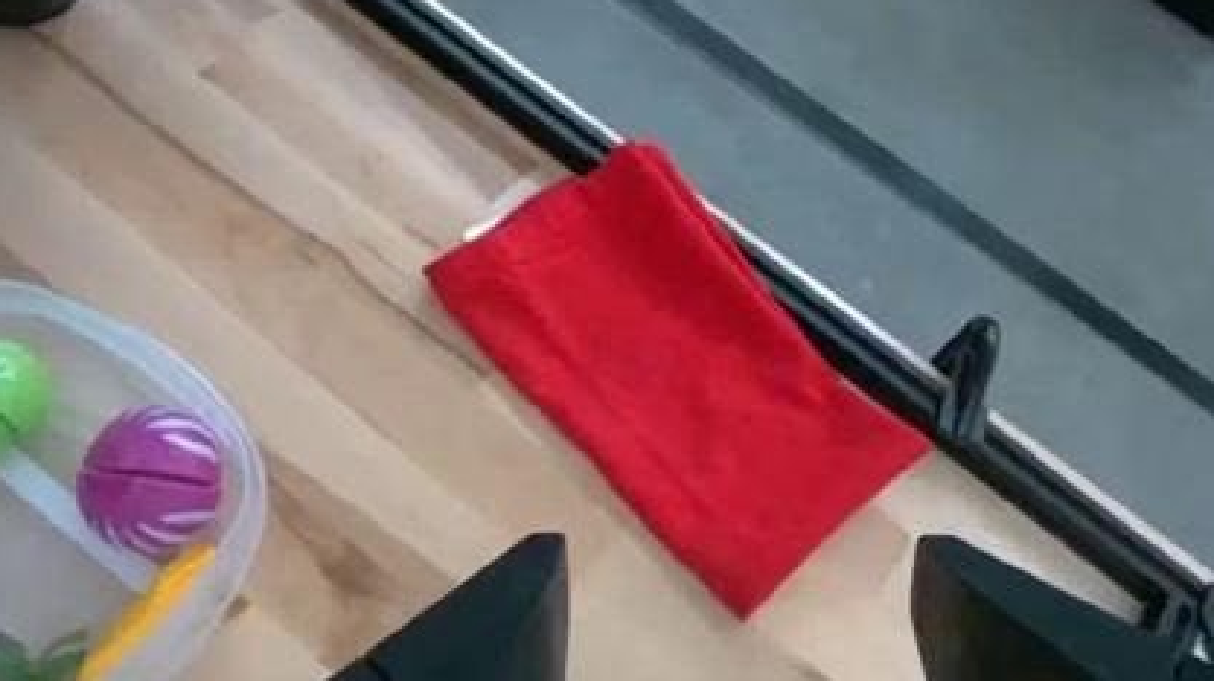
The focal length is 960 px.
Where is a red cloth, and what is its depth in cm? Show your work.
Position in the image: (673, 371)
Edges: (525, 200), (831, 532)
Apparent size = √((831 − 525)² + (532 − 200)²) = 452 px
Real size ≈ 22.0 cm
Depth = focal length × real size ÷ apparent size = 960 × 22.0 ÷ 452 = 46.7 cm
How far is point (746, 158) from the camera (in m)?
1.846
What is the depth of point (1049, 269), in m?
1.891
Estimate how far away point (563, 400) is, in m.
0.441
